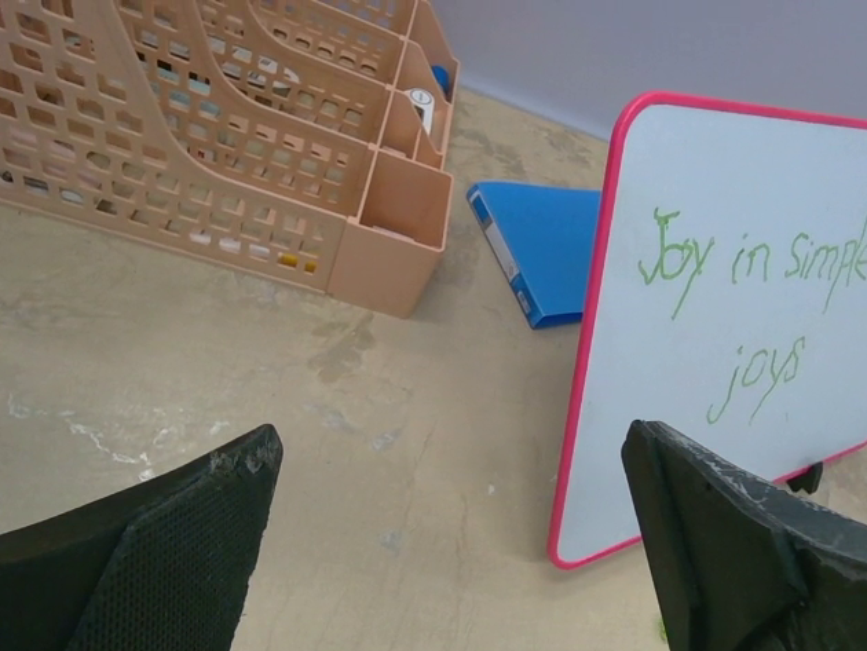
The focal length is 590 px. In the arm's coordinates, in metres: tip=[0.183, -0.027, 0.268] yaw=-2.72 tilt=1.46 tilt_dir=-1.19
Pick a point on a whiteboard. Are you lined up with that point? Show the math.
Whiteboard: pixel (780, 212)
Going straight down, the gripper lands at: (311, 619)
Error right in the image ~ 0.224 m
Error up in the image ~ 0.218 m
Image right, in the arm's axes = (cos(yaw), sin(yaw)) = (cos(-2.72), sin(-2.72)) = (-0.912, -0.409)
Image up, in the arm's axes = (-sin(yaw), cos(yaw)) = (0.409, -0.912)
Move = error right * image right + error up * image up = 0.224 * (-0.912, -0.409) + 0.218 * (0.409, -0.912) = (-0.115, -0.290) m
Goal = tip + move = (0.183, -0.027) + (-0.115, -0.290) = (0.068, -0.317) m
Length of the move = sqrt((-0.115)**2 + (-0.290)**2) = 0.312 m
Lined up (within 0.02 m)? 0.312 >= 0.02, so no
